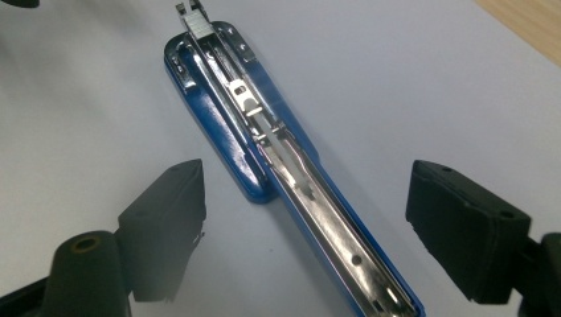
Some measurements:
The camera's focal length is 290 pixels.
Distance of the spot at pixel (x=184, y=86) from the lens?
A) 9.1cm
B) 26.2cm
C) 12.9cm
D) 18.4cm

D

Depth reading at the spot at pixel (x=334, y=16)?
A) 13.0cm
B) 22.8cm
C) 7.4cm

B

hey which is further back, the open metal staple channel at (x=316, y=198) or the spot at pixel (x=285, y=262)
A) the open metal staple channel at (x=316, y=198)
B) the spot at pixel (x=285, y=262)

B

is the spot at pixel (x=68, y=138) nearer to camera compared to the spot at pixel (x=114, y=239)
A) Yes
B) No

B

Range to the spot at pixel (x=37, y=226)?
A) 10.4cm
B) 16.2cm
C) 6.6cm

B

